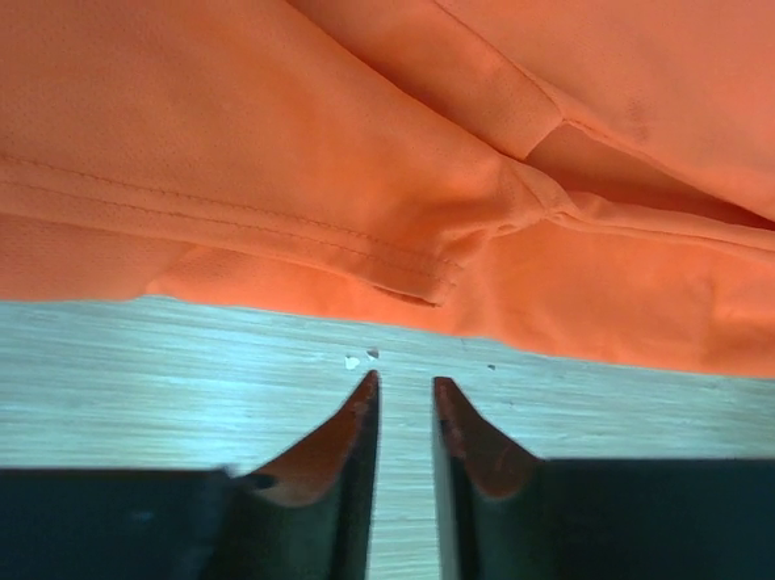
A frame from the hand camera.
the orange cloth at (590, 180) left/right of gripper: Right.
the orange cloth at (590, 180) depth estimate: 7.8 in.
